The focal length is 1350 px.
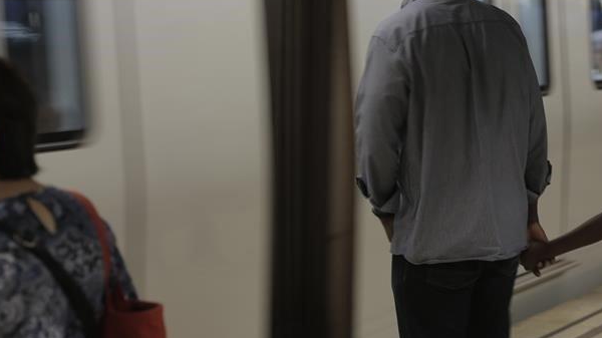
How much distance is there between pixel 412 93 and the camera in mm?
3850

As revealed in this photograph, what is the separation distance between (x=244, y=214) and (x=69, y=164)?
3.10 feet

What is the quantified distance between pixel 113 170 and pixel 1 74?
2084mm

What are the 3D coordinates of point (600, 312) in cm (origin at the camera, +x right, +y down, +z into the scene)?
(172, 82, 764)

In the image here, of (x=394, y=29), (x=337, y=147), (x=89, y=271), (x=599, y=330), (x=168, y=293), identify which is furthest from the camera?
(x=599, y=330)

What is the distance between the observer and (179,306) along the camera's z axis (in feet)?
15.3

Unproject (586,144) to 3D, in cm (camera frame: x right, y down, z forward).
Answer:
(168, -14, 786)

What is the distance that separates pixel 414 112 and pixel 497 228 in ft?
1.36

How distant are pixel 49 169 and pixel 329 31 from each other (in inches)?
70.1

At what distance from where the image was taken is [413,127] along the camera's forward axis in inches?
152

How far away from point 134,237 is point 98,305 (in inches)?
83.4

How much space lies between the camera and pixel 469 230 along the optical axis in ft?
12.6

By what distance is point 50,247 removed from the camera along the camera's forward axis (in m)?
2.22

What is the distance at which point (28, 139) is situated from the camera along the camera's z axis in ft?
7.43

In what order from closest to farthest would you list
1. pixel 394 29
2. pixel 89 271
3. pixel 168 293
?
pixel 89 271 → pixel 394 29 → pixel 168 293

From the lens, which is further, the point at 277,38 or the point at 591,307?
the point at 591,307

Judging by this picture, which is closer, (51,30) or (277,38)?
(51,30)

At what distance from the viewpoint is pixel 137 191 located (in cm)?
441

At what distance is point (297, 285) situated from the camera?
532cm

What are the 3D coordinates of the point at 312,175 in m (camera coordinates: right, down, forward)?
(0.05, 0.02, 5.37)

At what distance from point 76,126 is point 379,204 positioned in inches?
38.4

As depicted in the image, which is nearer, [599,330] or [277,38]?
[277,38]

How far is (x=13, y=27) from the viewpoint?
12.9 feet
